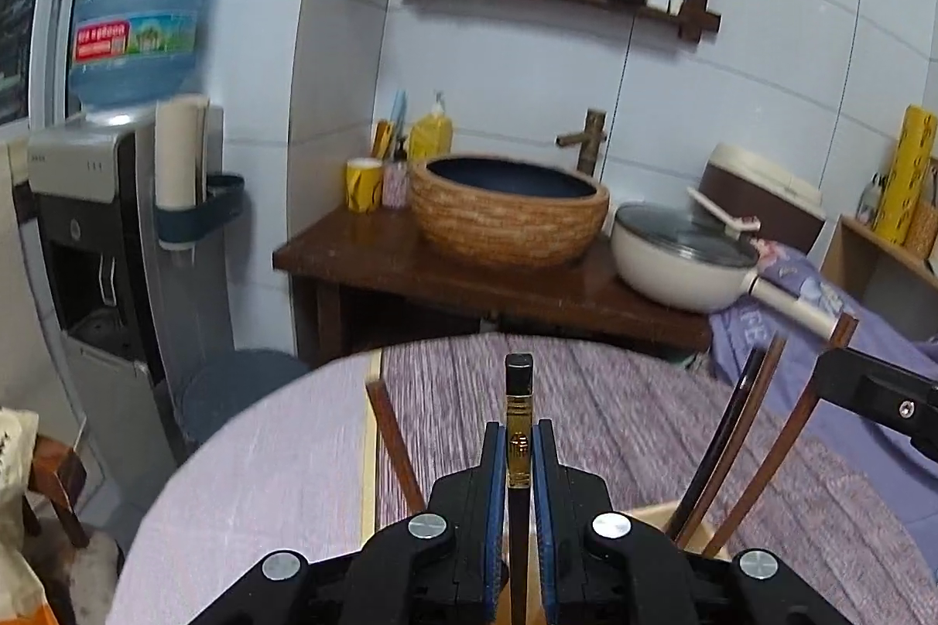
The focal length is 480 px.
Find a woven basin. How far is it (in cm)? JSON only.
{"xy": [484, 209], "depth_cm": 74.3}
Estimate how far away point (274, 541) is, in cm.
30.8
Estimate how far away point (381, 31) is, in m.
0.970
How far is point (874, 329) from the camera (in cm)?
72.0
